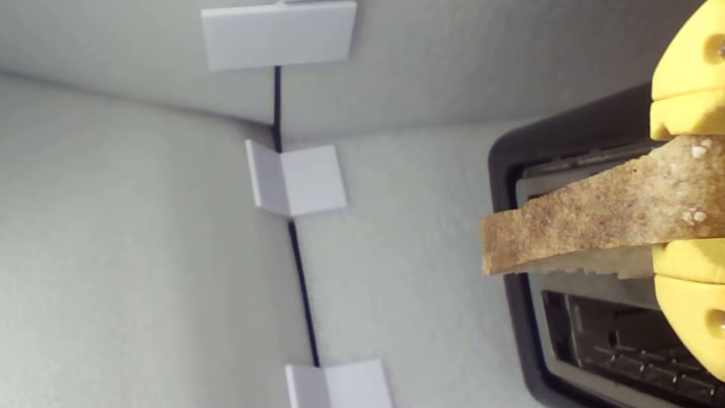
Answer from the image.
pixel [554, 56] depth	54.4 centimetres
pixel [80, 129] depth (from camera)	46.2 centimetres
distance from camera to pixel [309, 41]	47.3 centimetres
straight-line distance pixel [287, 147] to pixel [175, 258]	17.1 centimetres
